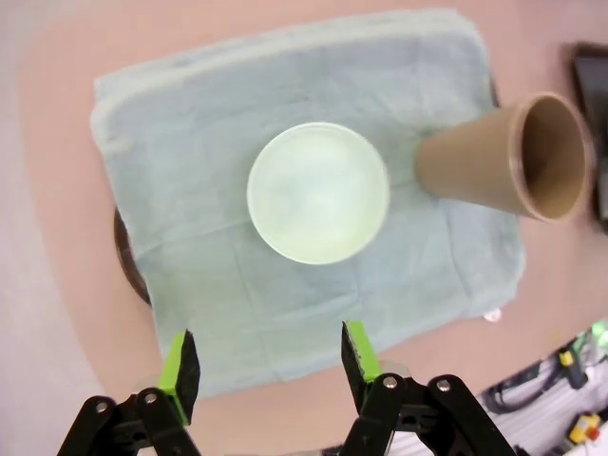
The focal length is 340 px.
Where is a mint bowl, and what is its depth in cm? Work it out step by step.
Position in the image: (318, 193)
Edge pixels: (246, 193), (389, 193)
Apparent span = 389 - 246 = 143 px
Actual span: about 11.7 cm
Depth = focal length * actual span / apparent span = 340 * 11.7 / 143 = 27.8 cm
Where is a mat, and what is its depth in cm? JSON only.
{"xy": [171, 152], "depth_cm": 30.6}
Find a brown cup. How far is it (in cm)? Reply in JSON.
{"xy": [495, 158], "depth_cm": 18.5}
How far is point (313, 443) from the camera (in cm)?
37.9
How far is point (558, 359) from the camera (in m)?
0.576
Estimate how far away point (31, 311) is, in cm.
32.3
